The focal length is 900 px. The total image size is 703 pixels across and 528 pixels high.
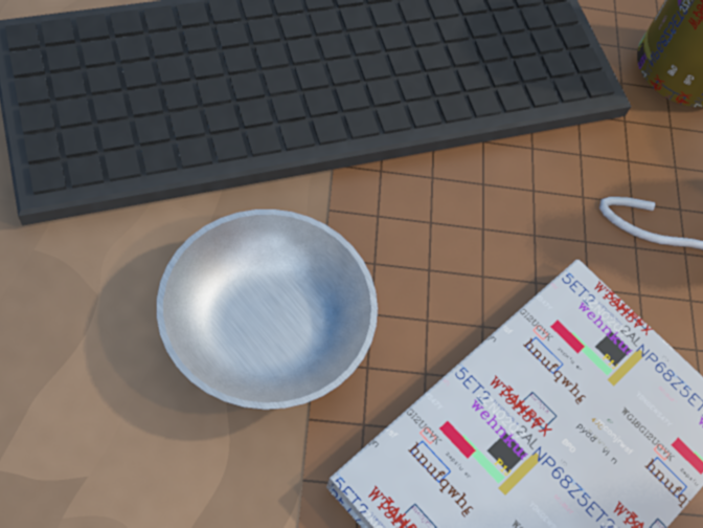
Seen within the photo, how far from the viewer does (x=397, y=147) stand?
51.2 cm

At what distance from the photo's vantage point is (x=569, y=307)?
1.544 ft

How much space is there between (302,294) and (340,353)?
0.042 m

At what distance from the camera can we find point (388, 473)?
0.420 m

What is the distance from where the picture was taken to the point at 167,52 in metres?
0.519

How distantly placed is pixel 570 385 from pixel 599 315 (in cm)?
4.4

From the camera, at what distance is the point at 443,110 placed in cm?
52.3

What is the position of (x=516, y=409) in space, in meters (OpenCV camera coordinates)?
(0.081, 0.071, 0.441)

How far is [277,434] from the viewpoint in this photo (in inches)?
17.45

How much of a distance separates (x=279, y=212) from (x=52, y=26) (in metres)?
0.177

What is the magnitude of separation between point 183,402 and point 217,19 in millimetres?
229

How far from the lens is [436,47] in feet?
1.784

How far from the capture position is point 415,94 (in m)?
0.526

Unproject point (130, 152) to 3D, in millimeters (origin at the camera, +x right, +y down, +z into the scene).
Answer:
(-117, -59, 486)

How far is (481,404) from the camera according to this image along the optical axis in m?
0.440

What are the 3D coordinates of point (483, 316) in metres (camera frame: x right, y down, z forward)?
(0.071, 0.028, 0.484)
